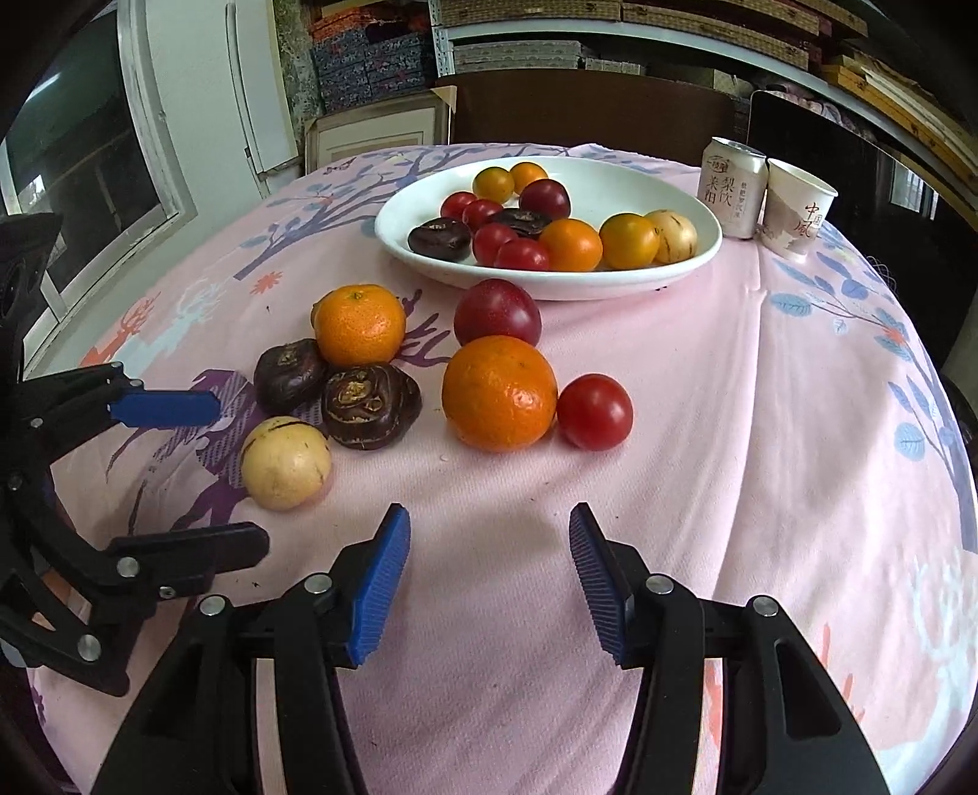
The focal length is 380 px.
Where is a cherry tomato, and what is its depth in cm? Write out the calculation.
Location: (596, 415)
Opposite edges: (595, 373), (595, 450)
Apparent size = 450 - 373 = 77 px
Real size ≈ 2.9 cm
Depth = focal length * real size / apparent size = 380 * 2.9 / 77 = 14.3 cm
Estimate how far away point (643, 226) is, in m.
0.188
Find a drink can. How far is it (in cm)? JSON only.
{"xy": [735, 169], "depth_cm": 21.6}
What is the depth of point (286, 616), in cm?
6.2
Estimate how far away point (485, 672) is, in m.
0.100
